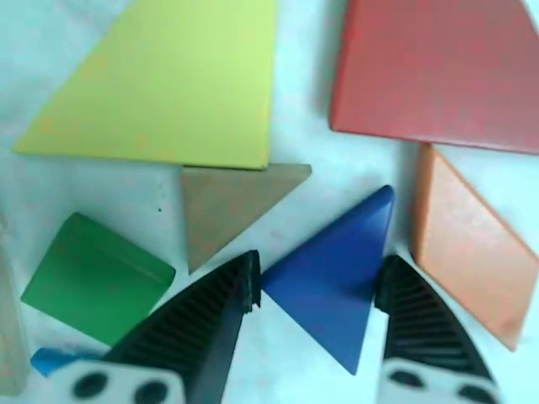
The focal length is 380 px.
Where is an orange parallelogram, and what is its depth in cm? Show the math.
Pixel: (472, 244)
Edge pixels: (434, 280), (500, 217)
Size in the image = √((500 − 434)² + (280 − 217)²) = 91 px
Actual size ≈ 2.4 cm
Distance from the camera = focal length × actual size ÷ size in the image = 380 × 2.4 ÷ 91 = 10.0 cm
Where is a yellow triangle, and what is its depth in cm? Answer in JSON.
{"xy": [178, 84], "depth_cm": 9.1}
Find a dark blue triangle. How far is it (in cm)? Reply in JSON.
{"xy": [333, 279], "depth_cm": 11.6}
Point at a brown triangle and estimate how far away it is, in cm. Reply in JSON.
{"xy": [228, 206], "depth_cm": 10.5}
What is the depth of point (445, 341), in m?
0.09
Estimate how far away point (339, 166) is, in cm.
10.3
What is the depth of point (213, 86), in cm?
9.1
